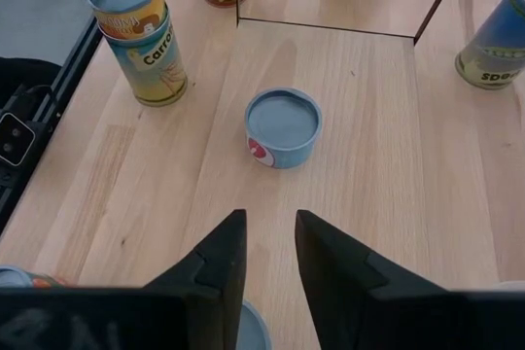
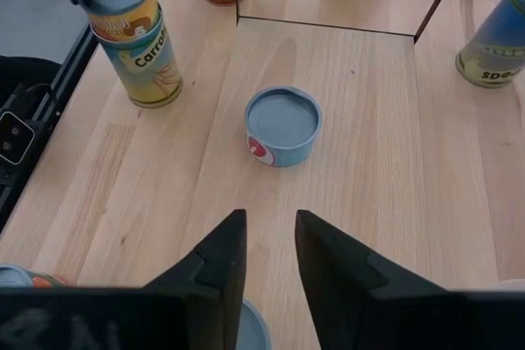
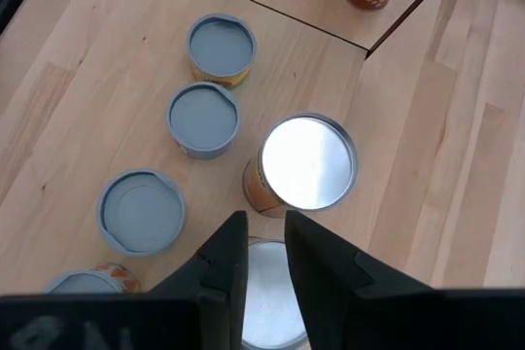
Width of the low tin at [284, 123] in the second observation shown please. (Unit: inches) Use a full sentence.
The low tin at [284, 123] in the second observation shown is approximately 2.4 inches in width.

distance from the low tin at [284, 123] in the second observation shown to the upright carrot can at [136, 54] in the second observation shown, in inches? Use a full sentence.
A straight line from the low tin at [284, 123] in the second observation shown to the upright carrot can at [136, 54] in the second observation shown would be 6.1 inches long.

